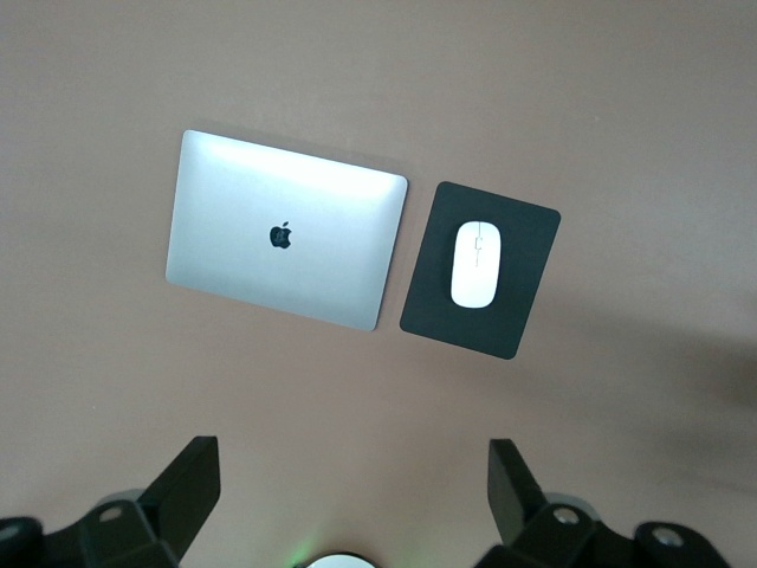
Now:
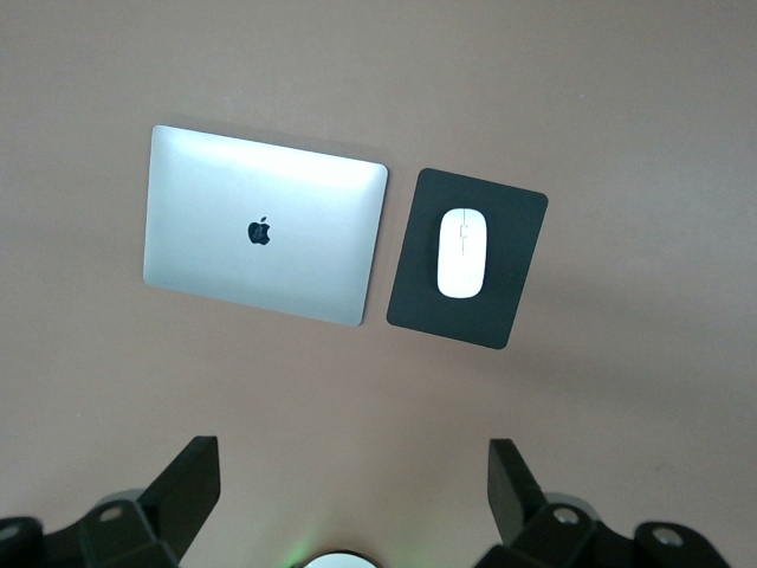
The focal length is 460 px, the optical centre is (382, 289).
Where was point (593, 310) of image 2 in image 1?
[600, 325]
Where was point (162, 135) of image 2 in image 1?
[192, 140]
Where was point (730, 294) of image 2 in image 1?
[734, 314]
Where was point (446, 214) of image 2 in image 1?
[462, 226]
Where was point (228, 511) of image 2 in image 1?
[235, 509]
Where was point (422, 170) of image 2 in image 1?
[441, 184]
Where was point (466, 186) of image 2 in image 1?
[482, 200]
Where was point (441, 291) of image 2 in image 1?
[454, 300]
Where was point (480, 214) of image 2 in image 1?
[495, 228]
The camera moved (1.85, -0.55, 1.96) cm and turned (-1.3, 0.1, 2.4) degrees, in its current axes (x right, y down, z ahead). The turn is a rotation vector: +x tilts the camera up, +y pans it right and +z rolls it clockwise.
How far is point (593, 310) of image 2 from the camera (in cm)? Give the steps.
In image 1: (600, 325)
Lens distortion: small
Corrected for the turn = (600, 325) rotated by (1.3, -0.1, -2.4) degrees = (600, 305)
Shift in x = 600 − 593 = 7 px, too small to triangulate
Depth ≈ 59.5 cm
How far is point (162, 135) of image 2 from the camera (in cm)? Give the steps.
In image 1: (192, 140)
Lens distortion: small
Corrected for the turn = (192, 140) rotated by (1.3, -0.1, -2.4) degrees = (183, 136)
Shift in x = 183 − 162 = 21 px
Pixels from centre = 183 − 382 = -199 px
Depth = (focal length × move right − pixels from centre × move ahead) / shift = (460 × 1.85 − (-199) × 1.96) / 21 = (851 − (-390.04)) / 21 = 1241.04 / 21 = 59.1 cm
